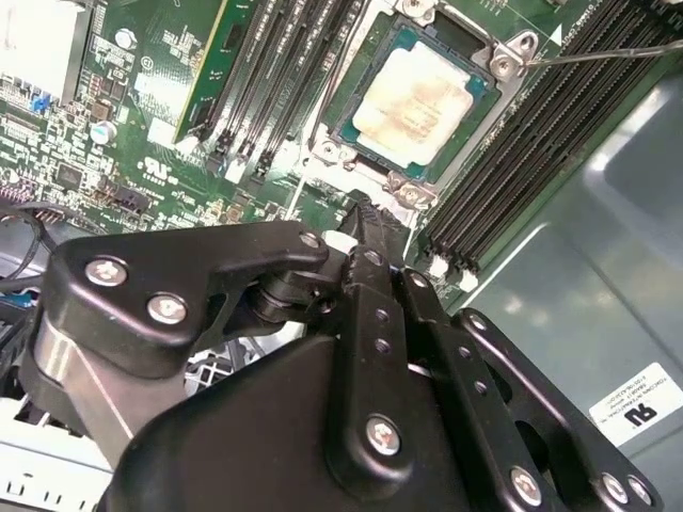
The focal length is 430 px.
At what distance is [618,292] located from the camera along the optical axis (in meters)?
0.17

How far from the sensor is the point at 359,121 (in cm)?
18.9

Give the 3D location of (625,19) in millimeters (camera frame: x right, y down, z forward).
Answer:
(117, -96, 171)

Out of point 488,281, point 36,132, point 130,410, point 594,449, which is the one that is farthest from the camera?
point 488,281

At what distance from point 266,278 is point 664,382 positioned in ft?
0.44

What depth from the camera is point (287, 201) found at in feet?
0.72

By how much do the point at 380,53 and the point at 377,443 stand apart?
0.537 feet

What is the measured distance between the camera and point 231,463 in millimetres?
54

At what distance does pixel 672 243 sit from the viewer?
0.508 feet

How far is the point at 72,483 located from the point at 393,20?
0.28 metres

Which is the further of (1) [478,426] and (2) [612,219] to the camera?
(2) [612,219]

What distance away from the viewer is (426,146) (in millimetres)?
196

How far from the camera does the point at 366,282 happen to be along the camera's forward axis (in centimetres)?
10.9

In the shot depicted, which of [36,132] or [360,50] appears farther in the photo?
[36,132]

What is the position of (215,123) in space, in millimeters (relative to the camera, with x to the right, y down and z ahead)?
(-57, -60, 194)

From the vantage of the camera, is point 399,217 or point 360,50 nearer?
point 360,50

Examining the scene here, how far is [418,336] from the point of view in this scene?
0.341 ft

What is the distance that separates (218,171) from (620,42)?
0.18 meters

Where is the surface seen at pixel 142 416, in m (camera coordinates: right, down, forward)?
(-0.029, 0.024, 0.062)

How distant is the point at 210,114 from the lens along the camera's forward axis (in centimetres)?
18.8

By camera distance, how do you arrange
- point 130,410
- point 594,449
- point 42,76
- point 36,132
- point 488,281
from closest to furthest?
point 130,410 → point 594,449 → point 42,76 → point 36,132 → point 488,281

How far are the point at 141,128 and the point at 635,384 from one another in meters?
0.23

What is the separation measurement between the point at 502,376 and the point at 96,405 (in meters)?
0.09
